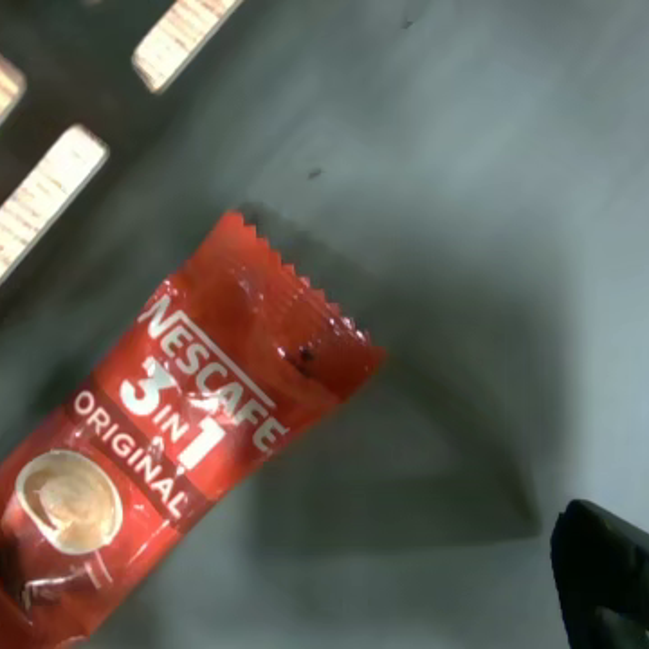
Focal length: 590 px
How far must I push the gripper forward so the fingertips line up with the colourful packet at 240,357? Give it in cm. 0.6
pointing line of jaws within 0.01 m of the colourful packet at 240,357 no
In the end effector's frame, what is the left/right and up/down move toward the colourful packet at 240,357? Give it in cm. 0.3 to the left, 3.0 up
